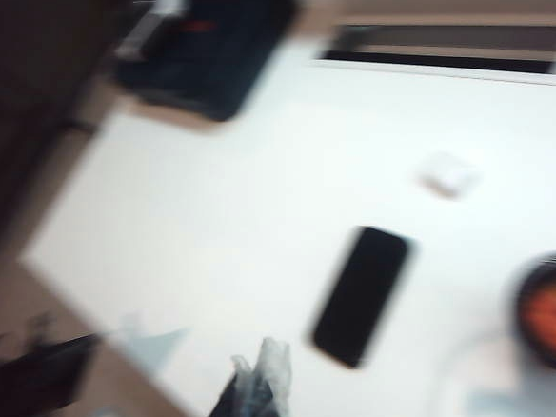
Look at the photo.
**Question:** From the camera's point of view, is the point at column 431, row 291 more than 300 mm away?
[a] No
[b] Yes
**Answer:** [b] Yes

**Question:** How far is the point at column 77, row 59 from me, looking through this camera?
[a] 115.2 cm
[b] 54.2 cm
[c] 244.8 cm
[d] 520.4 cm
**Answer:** [c] 244.8 cm

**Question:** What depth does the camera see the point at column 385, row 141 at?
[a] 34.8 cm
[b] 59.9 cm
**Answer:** [b] 59.9 cm

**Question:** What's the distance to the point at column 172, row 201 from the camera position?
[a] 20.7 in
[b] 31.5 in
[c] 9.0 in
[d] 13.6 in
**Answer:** [b] 31.5 in

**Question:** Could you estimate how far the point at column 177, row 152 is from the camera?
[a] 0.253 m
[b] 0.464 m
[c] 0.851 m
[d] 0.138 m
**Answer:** [c] 0.851 m

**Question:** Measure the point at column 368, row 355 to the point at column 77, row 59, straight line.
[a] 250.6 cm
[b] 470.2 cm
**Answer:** [a] 250.6 cm

